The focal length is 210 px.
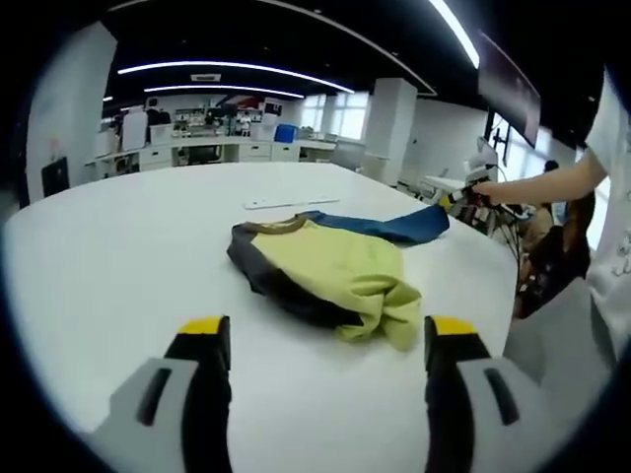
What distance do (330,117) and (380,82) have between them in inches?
98.07

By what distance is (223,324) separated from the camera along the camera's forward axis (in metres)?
0.09

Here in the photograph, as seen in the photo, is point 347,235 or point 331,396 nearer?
point 331,396

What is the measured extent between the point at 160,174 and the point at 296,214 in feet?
2.30

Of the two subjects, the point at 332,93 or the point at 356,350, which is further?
the point at 332,93

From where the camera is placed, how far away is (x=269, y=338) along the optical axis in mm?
202

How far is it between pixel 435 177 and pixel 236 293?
2.67 m

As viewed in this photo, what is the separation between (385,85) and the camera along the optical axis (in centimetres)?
374.1

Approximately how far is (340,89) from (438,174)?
12.841ft

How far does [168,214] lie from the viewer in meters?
0.39

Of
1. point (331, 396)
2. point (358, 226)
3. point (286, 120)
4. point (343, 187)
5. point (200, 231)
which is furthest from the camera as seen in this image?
point (286, 120)

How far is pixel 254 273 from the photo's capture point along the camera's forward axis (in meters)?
0.24

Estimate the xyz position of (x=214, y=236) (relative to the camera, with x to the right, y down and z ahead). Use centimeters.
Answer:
(-21.1, 0.8, 35.7)

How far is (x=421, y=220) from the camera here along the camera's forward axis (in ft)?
1.79

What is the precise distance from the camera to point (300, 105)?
6185mm

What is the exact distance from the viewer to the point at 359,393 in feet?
0.52

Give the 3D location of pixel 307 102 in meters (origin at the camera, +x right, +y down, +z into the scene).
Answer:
(-0.619, -4.387, 6.100)
